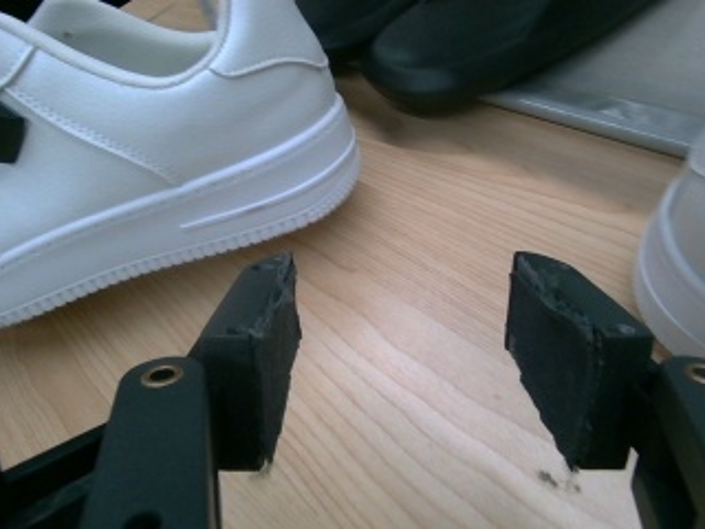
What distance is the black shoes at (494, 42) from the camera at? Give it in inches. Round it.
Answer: 10 inches
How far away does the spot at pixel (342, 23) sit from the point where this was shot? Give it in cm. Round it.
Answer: 30 centimetres
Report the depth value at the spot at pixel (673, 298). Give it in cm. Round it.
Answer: 15 centimetres
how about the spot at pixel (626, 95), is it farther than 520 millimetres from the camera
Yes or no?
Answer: No
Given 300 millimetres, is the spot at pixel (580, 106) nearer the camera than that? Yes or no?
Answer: Yes
